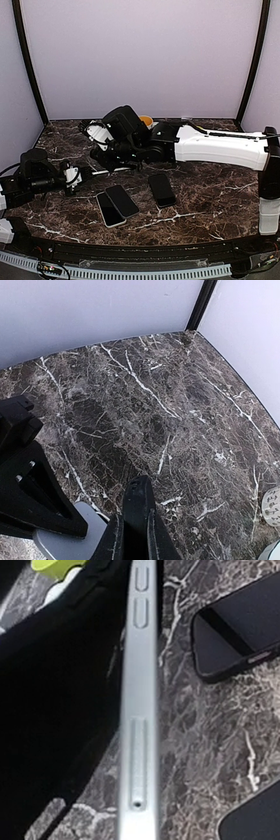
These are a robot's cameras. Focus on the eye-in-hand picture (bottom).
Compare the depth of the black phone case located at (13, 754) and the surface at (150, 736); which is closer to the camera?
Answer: The surface at (150, 736).
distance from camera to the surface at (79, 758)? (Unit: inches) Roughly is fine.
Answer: 5 in.
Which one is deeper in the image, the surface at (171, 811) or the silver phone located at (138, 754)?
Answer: The surface at (171, 811).
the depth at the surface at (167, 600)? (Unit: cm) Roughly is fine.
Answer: 43 cm.
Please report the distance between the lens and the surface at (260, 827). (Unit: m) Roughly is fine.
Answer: 0.25 m.
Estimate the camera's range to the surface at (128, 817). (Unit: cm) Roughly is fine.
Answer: 7 cm.
